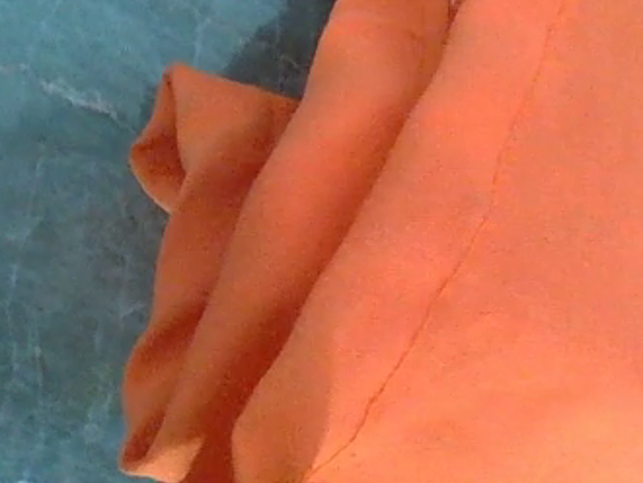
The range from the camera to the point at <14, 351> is 0.150 m.
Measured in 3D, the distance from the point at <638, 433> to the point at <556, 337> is 0.030 m.
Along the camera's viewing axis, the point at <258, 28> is 0.160 m out.
